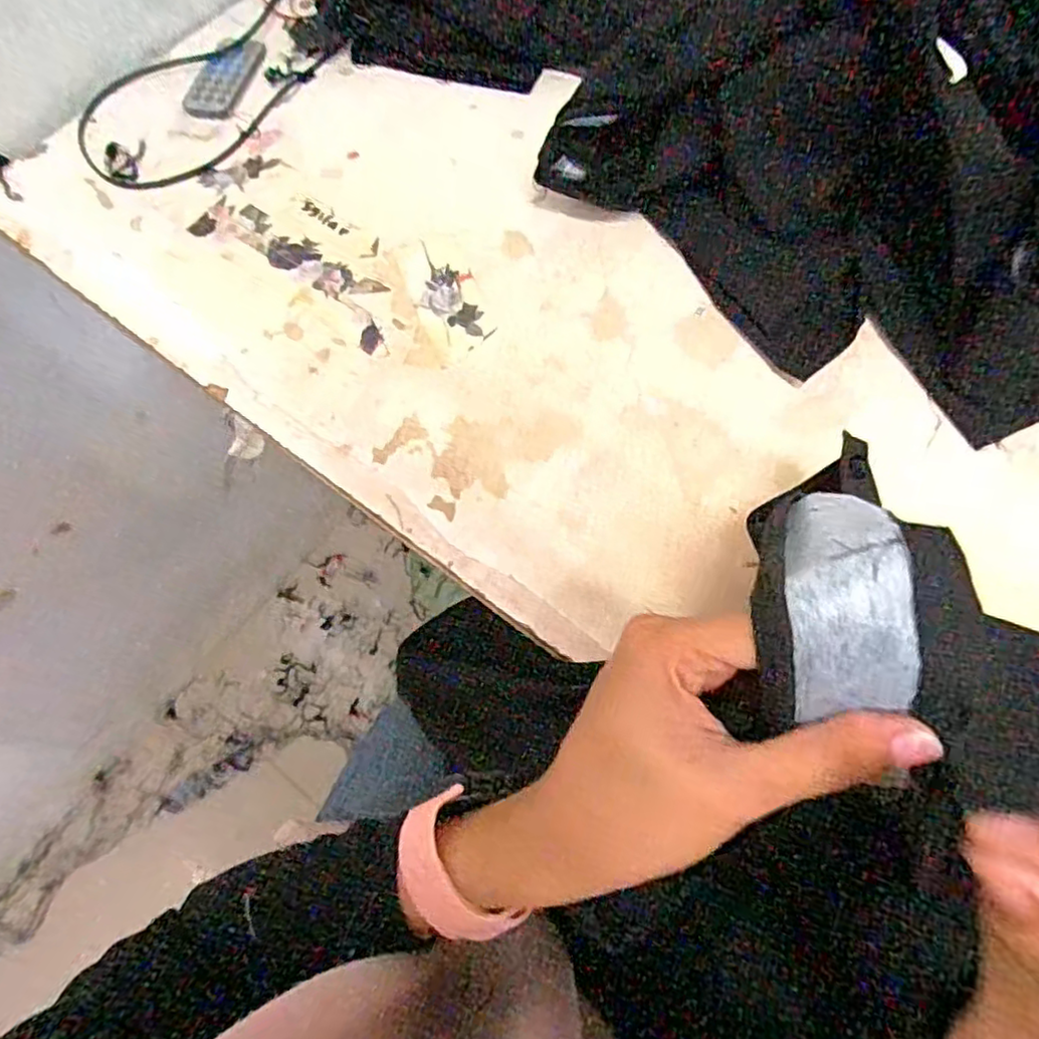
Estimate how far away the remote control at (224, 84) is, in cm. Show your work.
Opposite edges: (251, 40), (205, 119)
Actual size across the view ≈ 7.0 cm
Size in the image = sqrt((251 - 205)^2 + (119 - 40)^2) = 91 px
Focal length ≈ 660 px
Distance from the camera = focal length * actual size / size in the image = 660 * 7.0 / 91 = 50.8 cm
